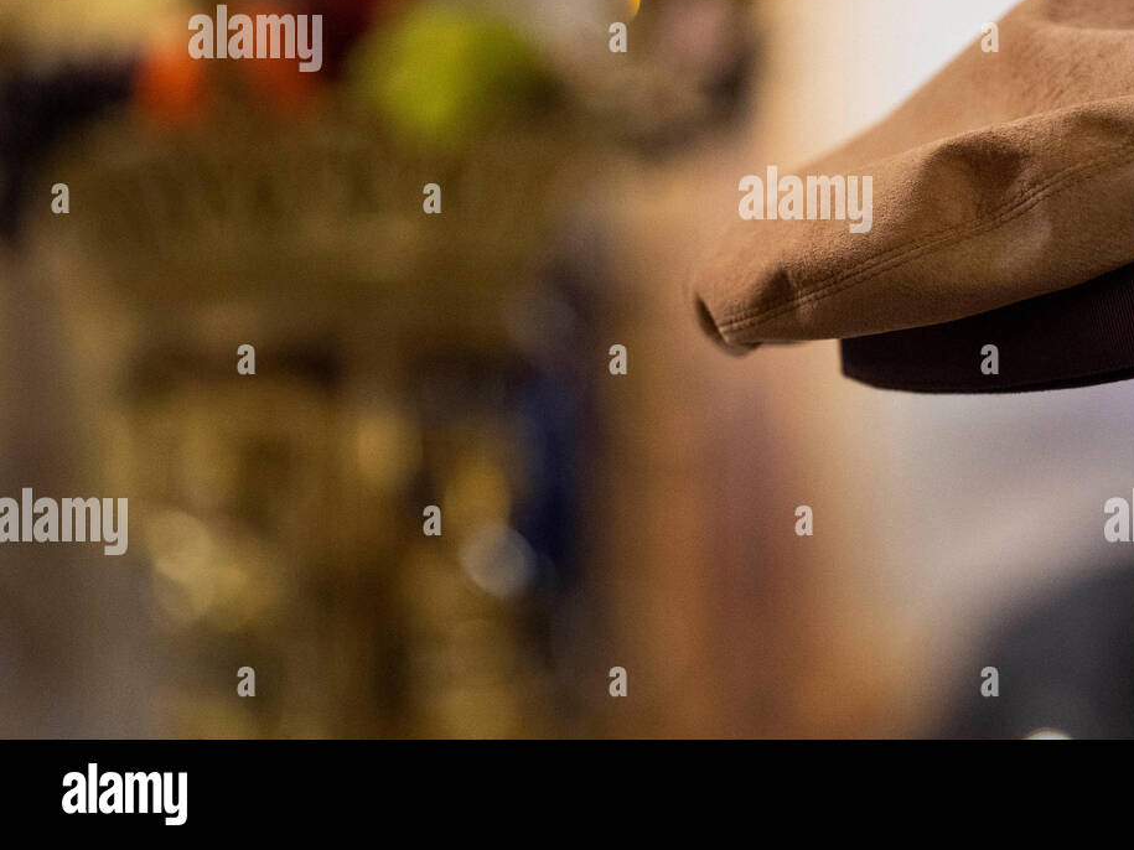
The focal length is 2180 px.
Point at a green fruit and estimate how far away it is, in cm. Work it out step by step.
Location: (449, 68)
Edge pixels: (353, 67), (547, 71)
Apparent size = √((547 - 353)² + (71 - 67)²) = 194 px
Physical size ≈ 9.0 cm
Depth = focal length · physical size / apparent size = 2180 · 9.0 / 194 = 101.1 cm
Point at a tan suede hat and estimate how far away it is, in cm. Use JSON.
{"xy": [1106, 135], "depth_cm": 64.2}
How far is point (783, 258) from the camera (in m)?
0.656
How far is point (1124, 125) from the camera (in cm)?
64.1
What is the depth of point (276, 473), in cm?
103.2
